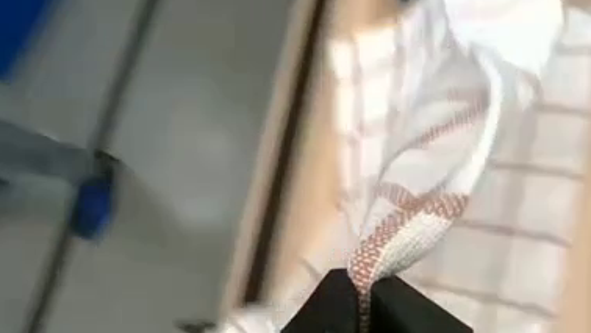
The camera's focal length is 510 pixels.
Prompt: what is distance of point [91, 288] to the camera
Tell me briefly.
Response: Point [91, 288] sits 154.2 cm from the camera.

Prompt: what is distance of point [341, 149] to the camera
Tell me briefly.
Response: Point [341, 149] sits 53.7 cm from the camera.

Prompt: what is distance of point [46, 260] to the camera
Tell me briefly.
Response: Point [46, 260] sits 166.9 cm from the camera.

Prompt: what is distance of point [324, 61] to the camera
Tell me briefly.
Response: Point [324, 61] sits 59.4 cm from the camera.

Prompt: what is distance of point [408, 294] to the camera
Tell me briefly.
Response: Point [408, 294] sits 8.8 cm from the camera.

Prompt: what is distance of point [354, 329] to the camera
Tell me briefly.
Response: Point [354, 329] sits 7.5 cm from the camera.

